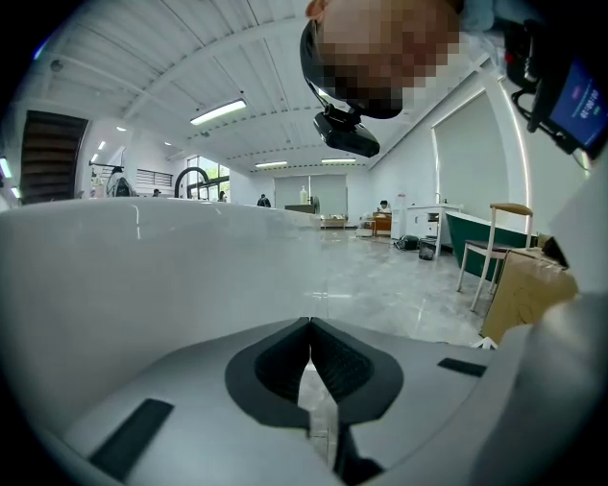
camera to the surface at [241, 137] distance pls
Write numbers in words.
eleven feet
Please report the distance between the lens and the surface at [357, 261]. Write numbers in words.
six feet
Of the surface at [315, 133] and the surface at [413, 240], which is a longer way from the camera?
the surface at [315, 133]
So how far away from us is the surface at [326, 304] in this picture? Write numbers in words.
three feet
Quick one: depth of the surface at [354, 242]? Write numbers in words.
ten feet
Distance, the surface at [315, 133] to the surface at [354, 242]? Write numbers in words.
ten feet
how far away is the surface at [357, 261] from the surface at [326, 304]
Write numbers in words.
three feet
